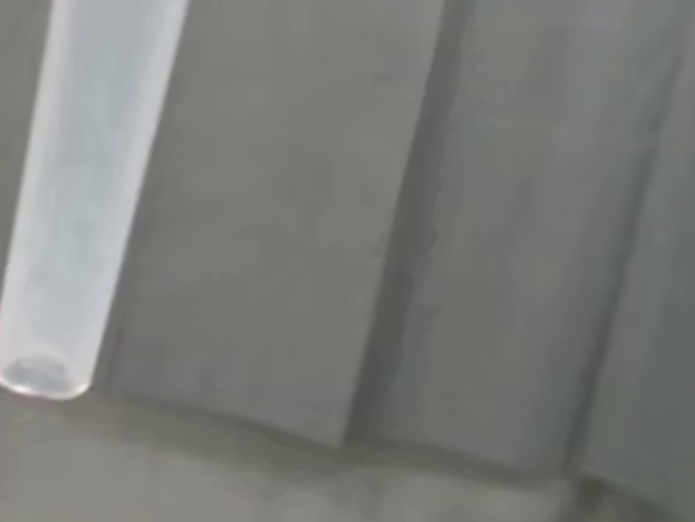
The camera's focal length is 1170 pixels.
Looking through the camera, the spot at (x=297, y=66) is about 104.7 centimetres away.
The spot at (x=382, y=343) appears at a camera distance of 113.3 centimetres.
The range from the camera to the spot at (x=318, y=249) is 109.2 centimetres.
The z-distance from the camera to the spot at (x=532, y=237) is 108.5 centimetres.
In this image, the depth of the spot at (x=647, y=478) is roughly 114.9 centimetres.
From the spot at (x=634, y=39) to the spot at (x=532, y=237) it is 19.4 centimetres.
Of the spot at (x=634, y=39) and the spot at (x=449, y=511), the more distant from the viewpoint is the spot at (x=449, y=511).
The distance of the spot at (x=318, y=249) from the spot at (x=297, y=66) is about 17.1 centimetres.
